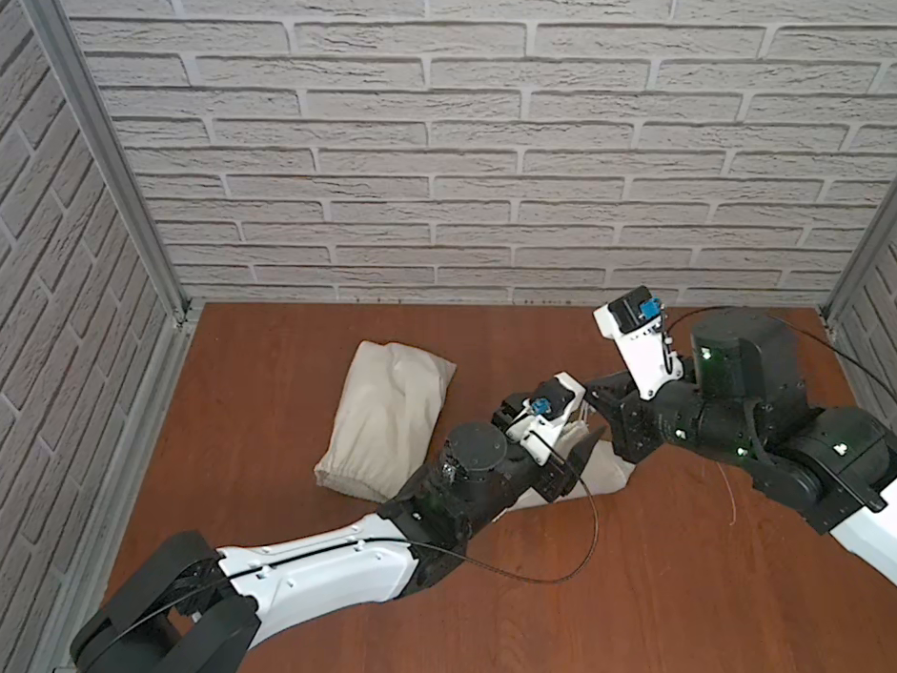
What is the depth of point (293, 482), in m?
1.008
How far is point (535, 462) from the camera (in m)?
0.705
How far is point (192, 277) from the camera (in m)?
1.228
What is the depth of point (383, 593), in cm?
59.9
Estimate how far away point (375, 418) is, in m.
0.996
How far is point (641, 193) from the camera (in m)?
1.091
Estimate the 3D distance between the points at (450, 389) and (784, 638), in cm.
58.0
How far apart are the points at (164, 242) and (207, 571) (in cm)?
83.6
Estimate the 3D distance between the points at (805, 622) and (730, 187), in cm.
64.3
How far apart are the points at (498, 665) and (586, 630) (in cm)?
12.1
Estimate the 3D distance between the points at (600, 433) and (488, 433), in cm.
16.9
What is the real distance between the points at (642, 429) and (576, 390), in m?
0.086
